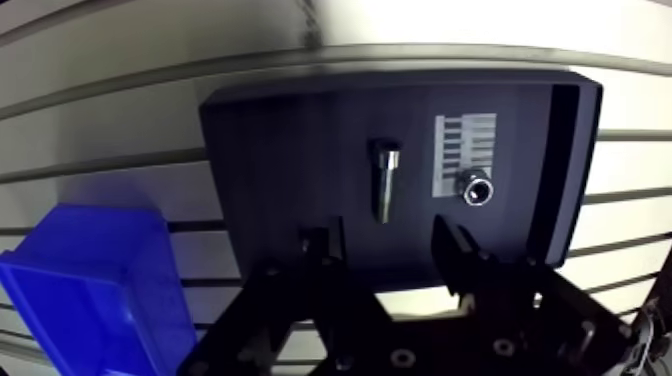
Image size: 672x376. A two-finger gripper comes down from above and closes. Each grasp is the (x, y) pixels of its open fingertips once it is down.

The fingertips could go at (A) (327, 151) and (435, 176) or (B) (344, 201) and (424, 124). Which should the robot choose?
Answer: A

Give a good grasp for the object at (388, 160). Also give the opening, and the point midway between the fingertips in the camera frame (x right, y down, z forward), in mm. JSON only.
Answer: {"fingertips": [[379, 241], [384, 108]], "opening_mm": 83, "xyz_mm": [34, -6, 212]}

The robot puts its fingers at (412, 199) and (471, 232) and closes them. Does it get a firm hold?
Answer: No

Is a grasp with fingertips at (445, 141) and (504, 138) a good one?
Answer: No

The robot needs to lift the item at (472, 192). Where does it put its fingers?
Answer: [[443, 204], [501, 163]]

